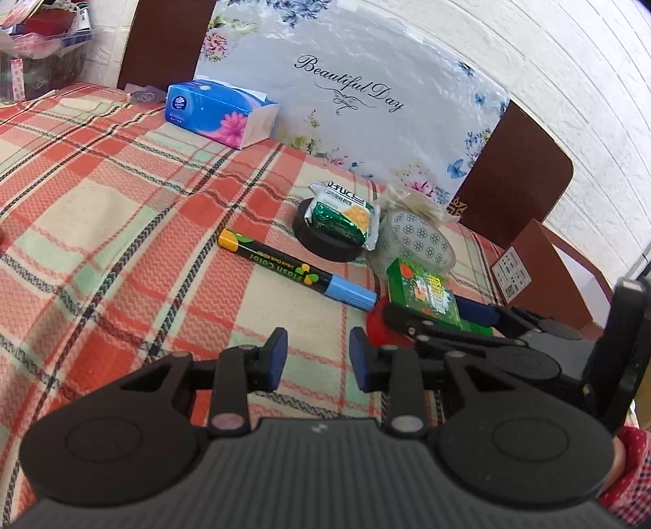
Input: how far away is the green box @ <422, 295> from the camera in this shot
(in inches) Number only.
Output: 9.4
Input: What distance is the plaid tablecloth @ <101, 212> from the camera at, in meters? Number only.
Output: 0.206
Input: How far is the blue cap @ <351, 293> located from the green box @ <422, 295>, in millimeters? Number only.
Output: 59
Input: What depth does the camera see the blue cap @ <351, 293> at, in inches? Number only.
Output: 9.6
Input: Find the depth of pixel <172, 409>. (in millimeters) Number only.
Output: 60
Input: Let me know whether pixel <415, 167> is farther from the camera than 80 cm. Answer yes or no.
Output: no
